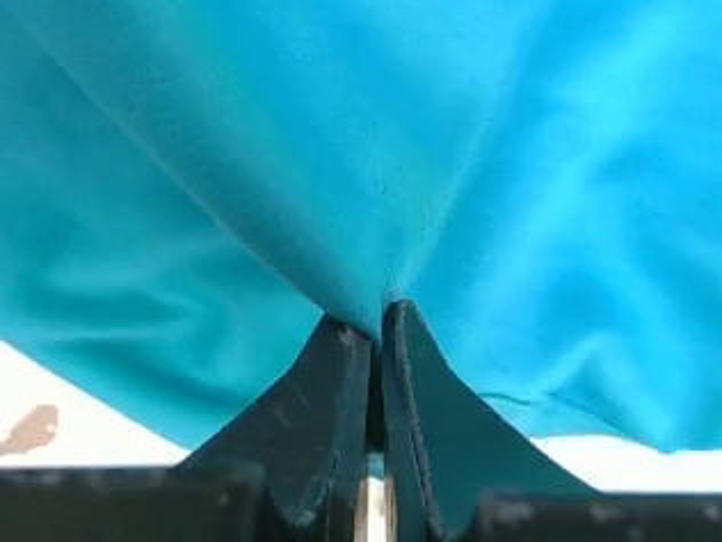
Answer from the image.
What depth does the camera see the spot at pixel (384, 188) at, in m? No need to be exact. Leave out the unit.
0.21
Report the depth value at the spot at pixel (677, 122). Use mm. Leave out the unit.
237
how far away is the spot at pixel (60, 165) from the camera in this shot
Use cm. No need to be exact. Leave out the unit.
21
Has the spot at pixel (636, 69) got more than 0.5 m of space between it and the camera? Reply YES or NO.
NO
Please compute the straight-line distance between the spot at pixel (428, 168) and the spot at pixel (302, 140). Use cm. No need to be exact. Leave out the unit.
4
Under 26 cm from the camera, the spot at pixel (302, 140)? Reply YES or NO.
YES
